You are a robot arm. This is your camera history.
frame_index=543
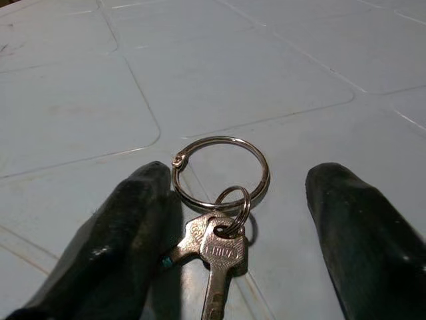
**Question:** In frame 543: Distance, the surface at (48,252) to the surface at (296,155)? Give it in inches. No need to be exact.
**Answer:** Best guess: 4 inches.

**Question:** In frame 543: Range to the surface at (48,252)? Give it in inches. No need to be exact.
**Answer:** Somewhere near 4 inches.

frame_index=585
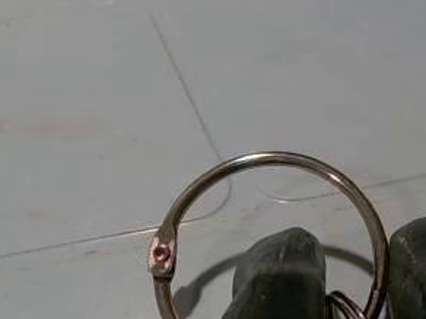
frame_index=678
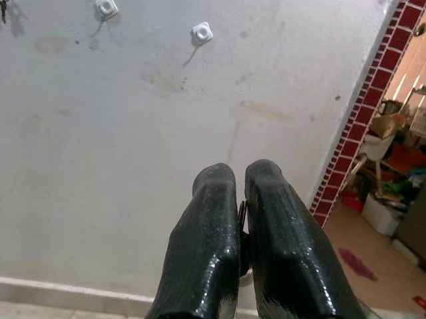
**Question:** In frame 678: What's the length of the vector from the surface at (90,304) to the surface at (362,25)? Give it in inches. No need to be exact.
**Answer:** Roughly 46 inches.

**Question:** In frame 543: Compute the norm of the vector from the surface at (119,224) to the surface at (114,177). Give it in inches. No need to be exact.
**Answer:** About 2 inches.

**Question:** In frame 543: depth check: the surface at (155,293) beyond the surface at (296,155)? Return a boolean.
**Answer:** False

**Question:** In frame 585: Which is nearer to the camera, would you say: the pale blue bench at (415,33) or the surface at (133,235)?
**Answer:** That's the surface at (133,235).

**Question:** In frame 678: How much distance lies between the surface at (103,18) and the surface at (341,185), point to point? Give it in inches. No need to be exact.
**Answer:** Roughly 32 inches in a straight line.

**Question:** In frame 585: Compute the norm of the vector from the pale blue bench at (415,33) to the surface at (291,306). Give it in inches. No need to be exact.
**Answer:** About 5 inches, straight-line.

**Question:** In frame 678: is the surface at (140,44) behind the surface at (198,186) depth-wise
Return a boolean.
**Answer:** True

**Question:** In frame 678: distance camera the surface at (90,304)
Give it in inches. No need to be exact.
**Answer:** The camera is 35 inches from the surface at (90,304).

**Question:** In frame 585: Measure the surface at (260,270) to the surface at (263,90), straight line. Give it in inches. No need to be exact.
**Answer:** They're about 3 inches apart.

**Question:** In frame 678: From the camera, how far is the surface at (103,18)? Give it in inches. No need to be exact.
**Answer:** The depth is 26 inches.

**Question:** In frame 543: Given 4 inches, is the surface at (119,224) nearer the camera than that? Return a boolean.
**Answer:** True

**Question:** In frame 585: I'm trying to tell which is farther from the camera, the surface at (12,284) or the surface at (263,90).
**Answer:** The surface at (263,90) is the more distant one.

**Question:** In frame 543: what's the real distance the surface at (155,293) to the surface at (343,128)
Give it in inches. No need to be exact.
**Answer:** approx 4 inches

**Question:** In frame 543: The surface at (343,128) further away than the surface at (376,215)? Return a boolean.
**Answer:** True

